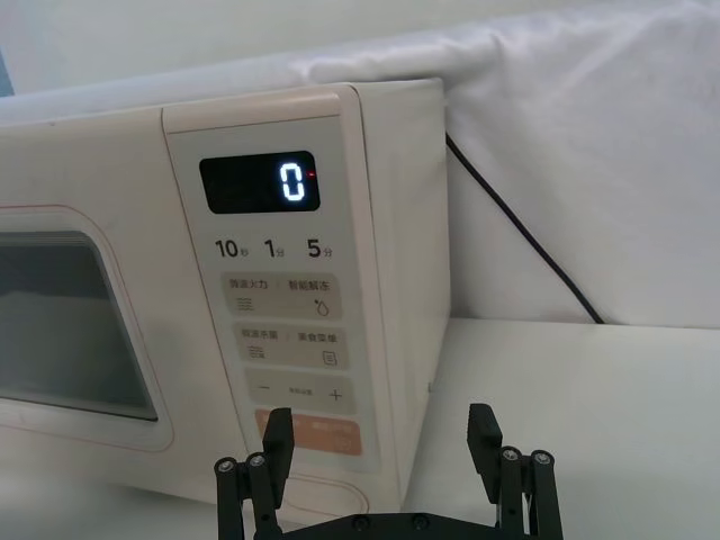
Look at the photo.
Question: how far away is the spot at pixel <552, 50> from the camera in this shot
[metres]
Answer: Around 0.376 m.

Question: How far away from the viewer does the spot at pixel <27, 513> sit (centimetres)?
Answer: The camera is 31.1 cm from the spot at pixel <27, 513>.

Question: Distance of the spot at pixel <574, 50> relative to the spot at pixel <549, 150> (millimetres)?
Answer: It's about 84 mm.

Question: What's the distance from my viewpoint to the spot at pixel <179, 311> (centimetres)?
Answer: It's 22.4 cm away.

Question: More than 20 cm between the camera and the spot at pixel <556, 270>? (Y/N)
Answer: Y.

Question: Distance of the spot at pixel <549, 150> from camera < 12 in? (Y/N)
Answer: N.

